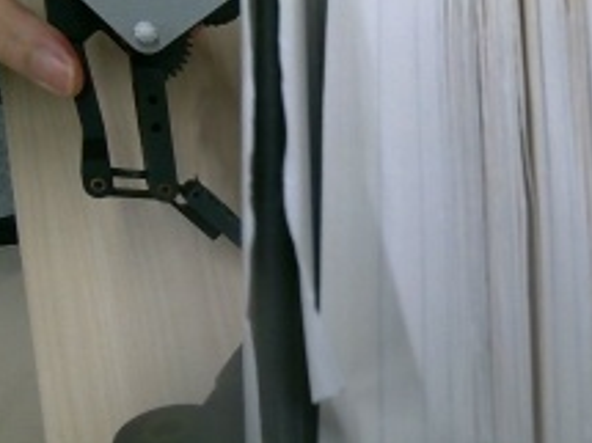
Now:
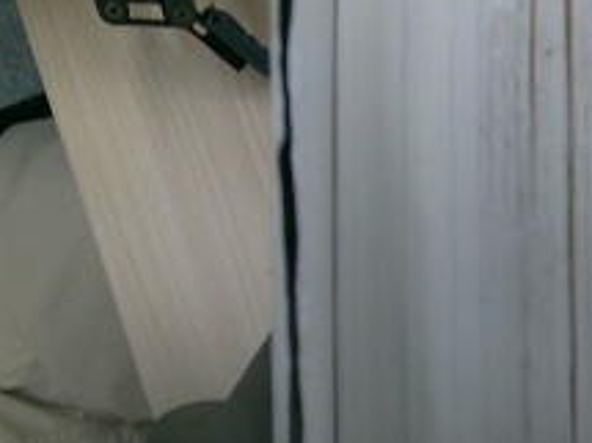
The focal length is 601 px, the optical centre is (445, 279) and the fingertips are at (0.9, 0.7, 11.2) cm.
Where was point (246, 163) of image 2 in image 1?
[205, 324]
